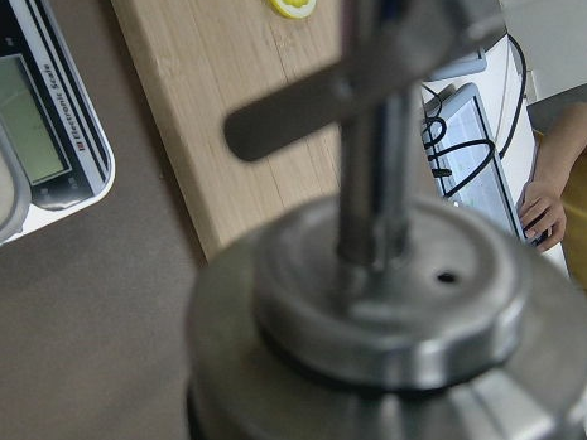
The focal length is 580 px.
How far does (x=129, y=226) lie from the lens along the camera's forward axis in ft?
1.022

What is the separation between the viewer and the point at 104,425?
0.288m

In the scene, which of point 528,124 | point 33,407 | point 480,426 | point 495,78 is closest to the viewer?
point 480,426

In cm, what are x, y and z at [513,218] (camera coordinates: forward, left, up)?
(95.2, -36.0, 0.2)

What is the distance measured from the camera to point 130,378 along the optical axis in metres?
0.301

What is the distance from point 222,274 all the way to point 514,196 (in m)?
1.017

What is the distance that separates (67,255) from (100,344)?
48 millimetres

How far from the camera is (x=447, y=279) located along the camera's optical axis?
11.3cm

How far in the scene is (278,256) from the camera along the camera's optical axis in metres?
0.119

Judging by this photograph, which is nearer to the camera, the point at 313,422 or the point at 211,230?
the point at 313,422

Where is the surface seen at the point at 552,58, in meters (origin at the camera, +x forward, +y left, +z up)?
(2.220, -0.993, 0.621)

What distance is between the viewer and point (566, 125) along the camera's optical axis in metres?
1.175

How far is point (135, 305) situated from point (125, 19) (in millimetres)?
153

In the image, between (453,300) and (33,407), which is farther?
(33,407)

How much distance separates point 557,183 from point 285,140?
3.708ft

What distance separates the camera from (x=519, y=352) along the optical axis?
0.107m

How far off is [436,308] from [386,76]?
42mm

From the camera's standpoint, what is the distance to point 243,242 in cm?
13.7

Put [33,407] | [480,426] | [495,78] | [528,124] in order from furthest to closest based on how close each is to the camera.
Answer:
[528,124], [495,78], [33,407], [480,426]

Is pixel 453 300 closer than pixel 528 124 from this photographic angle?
Yes

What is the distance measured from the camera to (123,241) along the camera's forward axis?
0.307 meters

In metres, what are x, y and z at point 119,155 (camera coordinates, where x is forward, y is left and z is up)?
(0.311, 0.093, 0.034)

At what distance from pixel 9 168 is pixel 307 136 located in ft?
0.559
